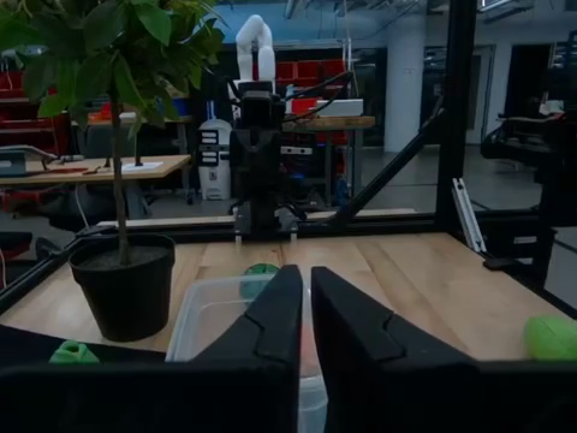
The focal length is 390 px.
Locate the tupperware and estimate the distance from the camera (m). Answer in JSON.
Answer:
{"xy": [215, 319], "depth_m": 0.410}

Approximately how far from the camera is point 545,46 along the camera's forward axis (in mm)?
5188

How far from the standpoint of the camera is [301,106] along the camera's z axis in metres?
2.741

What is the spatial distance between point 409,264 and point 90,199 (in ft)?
8.819

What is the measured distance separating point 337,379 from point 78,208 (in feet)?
10.030

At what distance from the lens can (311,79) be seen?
15.508 ft

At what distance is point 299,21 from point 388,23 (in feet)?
3.876

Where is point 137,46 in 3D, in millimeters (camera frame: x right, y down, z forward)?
(-138, -155, 349)

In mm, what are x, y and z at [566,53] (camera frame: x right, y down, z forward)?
(3566, -2089, 5119)

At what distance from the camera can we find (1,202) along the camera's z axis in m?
3.776

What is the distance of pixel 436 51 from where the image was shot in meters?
5.287

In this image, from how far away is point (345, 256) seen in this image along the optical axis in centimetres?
71.2

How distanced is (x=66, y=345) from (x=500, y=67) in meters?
6.142

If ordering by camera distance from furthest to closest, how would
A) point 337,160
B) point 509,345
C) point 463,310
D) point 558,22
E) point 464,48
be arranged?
point 558,22 > point 337,160 > point 464,48 > point 463,310 > point 509,345

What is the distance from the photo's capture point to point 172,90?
0.399 meters

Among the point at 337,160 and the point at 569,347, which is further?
the point at 337,160

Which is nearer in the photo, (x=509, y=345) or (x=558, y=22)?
(x=509, y=345)

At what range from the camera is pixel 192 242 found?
79.8 cm
